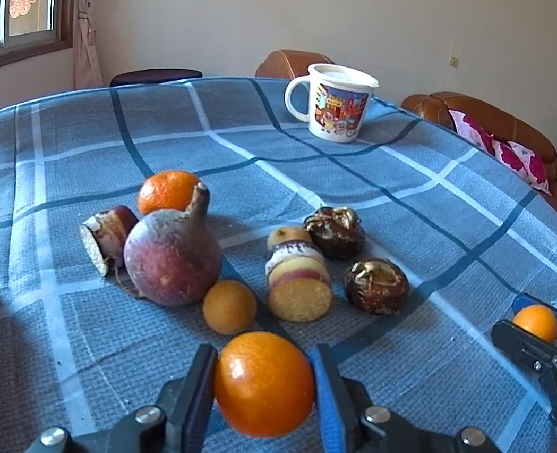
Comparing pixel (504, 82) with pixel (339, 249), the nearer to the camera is pixel (339, 249).
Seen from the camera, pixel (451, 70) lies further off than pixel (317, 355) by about 223.1 cm.
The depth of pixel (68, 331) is 13.3 cm.
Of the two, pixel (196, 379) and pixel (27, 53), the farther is pixel (27, 53).
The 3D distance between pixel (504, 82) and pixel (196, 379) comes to 354.3 cm.
